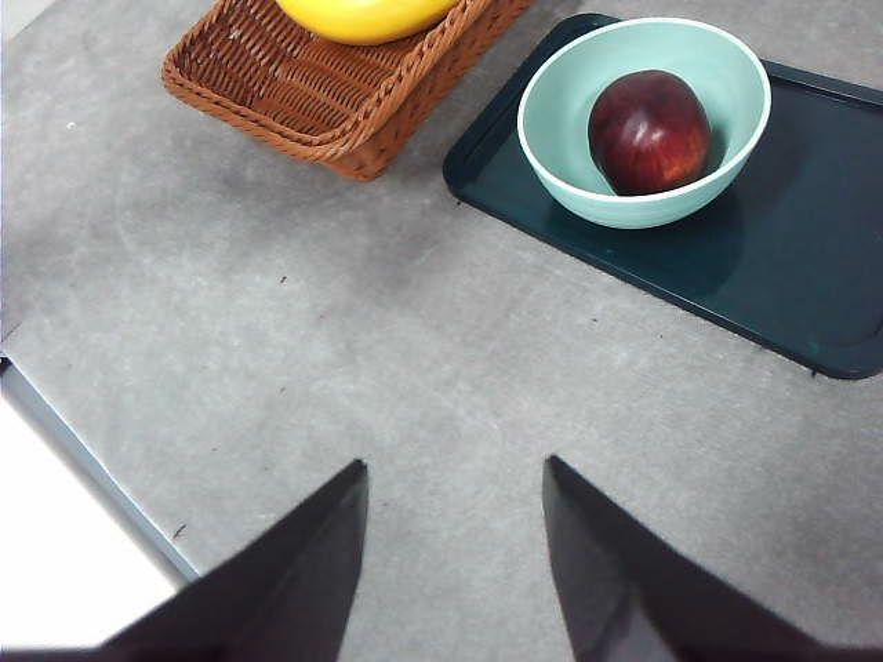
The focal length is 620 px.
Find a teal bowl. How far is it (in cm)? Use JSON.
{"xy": [722, 69], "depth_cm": 31.8}
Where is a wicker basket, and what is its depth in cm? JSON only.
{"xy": [375, 109], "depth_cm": 35.4}
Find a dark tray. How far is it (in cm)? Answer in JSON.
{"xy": [777, 262], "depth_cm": 31.4}
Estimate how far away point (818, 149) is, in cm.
33.7
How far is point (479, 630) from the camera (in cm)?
27.7
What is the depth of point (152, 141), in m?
0.497
